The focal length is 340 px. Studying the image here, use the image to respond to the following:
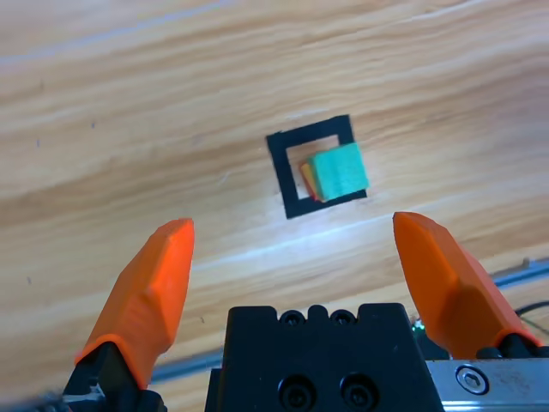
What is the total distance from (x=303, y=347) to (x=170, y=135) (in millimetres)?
363

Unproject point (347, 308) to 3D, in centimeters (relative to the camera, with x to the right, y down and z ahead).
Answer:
(9.5, 12.8, 43.2)

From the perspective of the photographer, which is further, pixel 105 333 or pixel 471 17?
pixel 471 17

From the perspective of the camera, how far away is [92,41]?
1.221ft

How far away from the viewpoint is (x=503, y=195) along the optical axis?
418 mm

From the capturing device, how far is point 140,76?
380 millimetres

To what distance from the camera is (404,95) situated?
0.394m

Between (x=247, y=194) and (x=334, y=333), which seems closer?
(x=334, y=333)

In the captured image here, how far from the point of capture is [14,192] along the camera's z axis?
39.3cm

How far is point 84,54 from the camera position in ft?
1.226

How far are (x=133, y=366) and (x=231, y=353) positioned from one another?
31mm

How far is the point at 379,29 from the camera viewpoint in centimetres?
38.2

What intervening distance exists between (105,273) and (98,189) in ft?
0.340

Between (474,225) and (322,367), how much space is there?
432 millimetres

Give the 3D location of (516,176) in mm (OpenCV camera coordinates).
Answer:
(302, -40, 415)

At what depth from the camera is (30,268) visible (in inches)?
16.04

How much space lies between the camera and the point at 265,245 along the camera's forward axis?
415 millimetres

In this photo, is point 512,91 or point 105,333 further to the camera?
point 512,91

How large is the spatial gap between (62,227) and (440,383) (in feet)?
1.447

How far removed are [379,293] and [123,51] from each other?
42.1 cm

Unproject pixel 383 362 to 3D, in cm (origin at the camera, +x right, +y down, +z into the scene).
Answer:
(2.2, 3.1, 6.7)
